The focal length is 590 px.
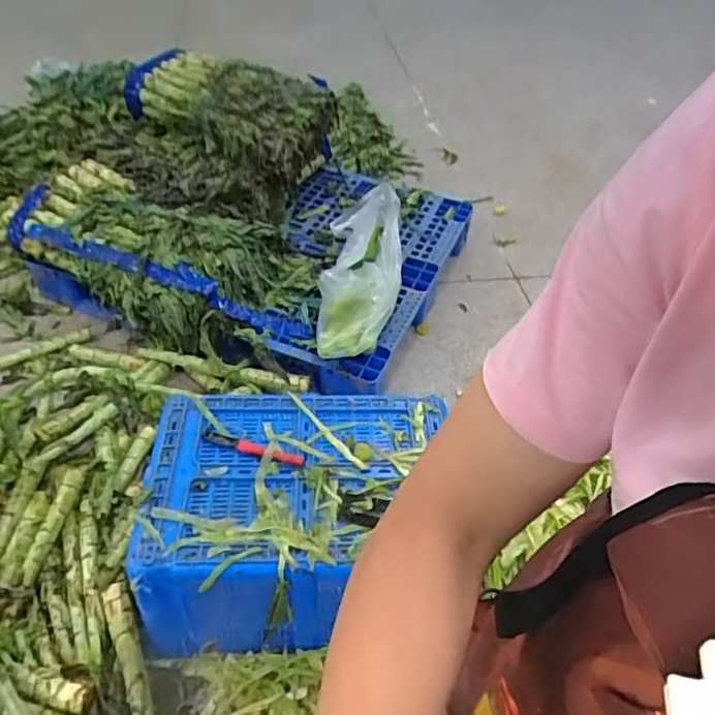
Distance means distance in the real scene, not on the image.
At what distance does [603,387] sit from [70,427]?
1.502 metres

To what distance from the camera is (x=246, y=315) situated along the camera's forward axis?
1699mm

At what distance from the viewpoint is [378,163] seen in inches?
101.22

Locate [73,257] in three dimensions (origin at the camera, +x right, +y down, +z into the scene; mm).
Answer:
(-877, -308, 1832)

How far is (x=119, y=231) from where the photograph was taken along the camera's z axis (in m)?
1.778

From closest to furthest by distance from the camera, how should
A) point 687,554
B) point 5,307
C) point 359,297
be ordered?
1. point 687,554
2. point 359,297
3. point 5,307

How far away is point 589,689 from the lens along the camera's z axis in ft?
1.055

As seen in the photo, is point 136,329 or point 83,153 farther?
point 83,153

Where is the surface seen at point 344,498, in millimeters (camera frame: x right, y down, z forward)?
(-24, 259, 1088)

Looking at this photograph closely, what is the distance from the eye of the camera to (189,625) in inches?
44.40

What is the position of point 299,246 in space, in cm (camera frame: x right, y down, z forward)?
(-19.1, -36.4, 194.0)

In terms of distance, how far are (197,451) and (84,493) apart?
16.67 inches

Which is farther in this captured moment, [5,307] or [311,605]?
[5,307]

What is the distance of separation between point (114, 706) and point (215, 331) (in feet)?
3.027

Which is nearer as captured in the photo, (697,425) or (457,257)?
(697,425)

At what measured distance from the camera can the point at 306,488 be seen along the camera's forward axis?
1.106m

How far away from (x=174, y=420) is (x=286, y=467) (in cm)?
25.9

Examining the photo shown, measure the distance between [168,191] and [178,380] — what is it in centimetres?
59.4

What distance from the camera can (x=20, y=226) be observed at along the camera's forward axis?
1868 mm

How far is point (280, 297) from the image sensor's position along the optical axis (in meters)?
1.754

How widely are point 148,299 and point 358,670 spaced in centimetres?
153.7

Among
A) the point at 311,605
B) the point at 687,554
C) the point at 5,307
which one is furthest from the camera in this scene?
the point at 5,307

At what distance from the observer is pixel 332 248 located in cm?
197.1
